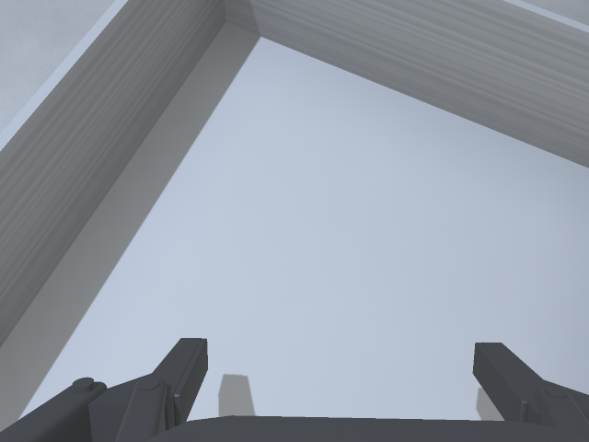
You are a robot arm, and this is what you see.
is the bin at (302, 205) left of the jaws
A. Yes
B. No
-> A. Yes
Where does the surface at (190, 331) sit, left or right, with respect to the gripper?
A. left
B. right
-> A. left
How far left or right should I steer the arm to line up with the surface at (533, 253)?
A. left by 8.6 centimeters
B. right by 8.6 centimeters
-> B. right by 8.6 centimeters
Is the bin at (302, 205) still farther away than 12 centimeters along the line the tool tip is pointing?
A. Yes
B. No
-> B. No
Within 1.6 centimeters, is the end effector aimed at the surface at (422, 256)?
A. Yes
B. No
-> B. No
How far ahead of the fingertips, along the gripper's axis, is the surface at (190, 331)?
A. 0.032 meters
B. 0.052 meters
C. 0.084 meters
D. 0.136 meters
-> A. 0.032 meters
